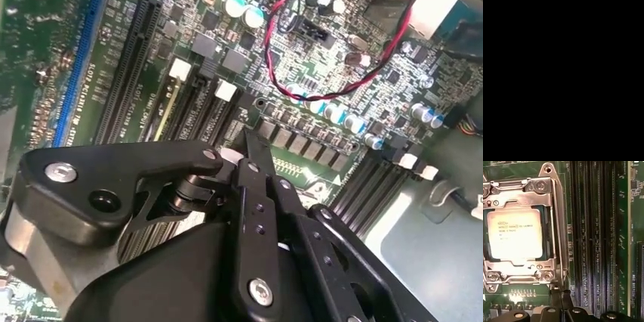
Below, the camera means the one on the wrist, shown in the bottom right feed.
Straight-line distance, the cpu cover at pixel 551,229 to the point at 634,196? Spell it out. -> Six centimetres
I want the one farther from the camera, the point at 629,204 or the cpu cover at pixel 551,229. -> The cpu cover at pixel 551,229
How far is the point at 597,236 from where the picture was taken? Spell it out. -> Fifteen centimetres
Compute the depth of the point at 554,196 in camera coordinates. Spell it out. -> Fifteen centimetres
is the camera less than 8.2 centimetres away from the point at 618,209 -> No
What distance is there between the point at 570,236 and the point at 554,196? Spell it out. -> Three centimetres
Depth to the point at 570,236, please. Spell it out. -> Sixteen centimetres
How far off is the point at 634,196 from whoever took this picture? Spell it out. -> Fifteen centimetres
